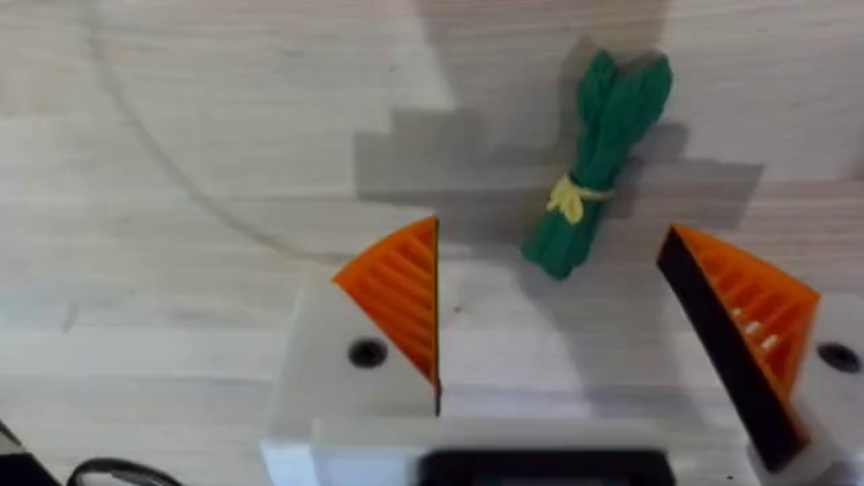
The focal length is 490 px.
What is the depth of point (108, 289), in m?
0.295
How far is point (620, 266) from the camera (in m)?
0.248
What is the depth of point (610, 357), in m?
0.273
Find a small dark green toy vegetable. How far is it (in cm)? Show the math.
Position in the image: (594, 162)
Opposite edges: (537, 263), (636, 65)
Span in the image = sqrt((636 - 537)^2 + (263 - 65)^2) = 221 px
Physical span ≈ 9.4 cm
Distance from the camera = focal length * physical span / span in the image = 490 * 9.4 / 221 = 20.8 cm
